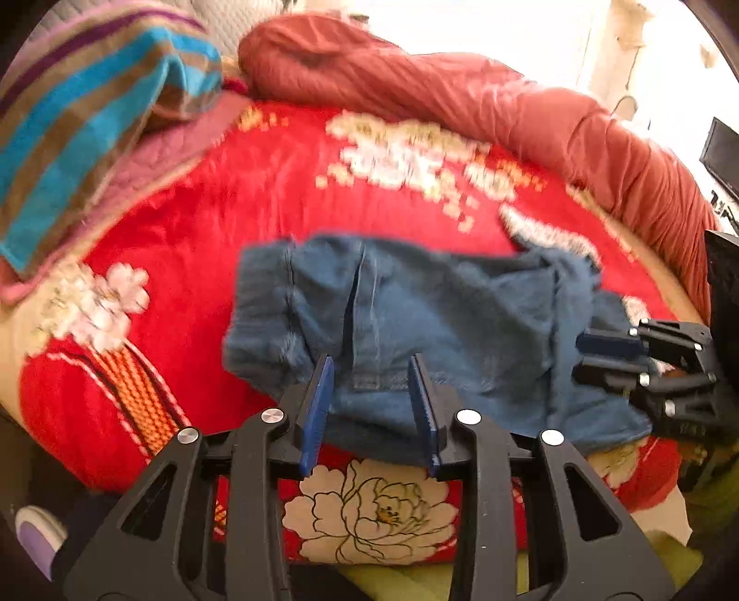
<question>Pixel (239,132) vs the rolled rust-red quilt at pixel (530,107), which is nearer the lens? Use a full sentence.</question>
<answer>Checking pixel (239,132) against the rolled rust-red quilt at pixel (530,107), the one with less depth is pixel (239,132).</answer>
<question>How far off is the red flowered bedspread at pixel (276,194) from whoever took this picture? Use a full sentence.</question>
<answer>The depth of the red flowered bedspread at pixel (276,194) is 12.0 inches.</answer>
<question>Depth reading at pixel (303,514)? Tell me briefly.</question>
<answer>The distance from the camera to pixel (303,514) is 4.8 inches.</answer>
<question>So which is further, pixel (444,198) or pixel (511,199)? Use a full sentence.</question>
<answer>In terms of distance to the camera, between pixel (444,198) and pixel (511,199) the larger belongs to pixel (511,199).</answer>
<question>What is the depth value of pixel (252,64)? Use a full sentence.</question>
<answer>Relative to the camera, pixel (252,64) sits at a depth of 20.1 inches.</answer>
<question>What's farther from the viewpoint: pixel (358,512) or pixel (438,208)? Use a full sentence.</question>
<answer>Seen from the camera, of pixel (358,512) and pixel (438,208) the further one is pixel (438,208).</answer>
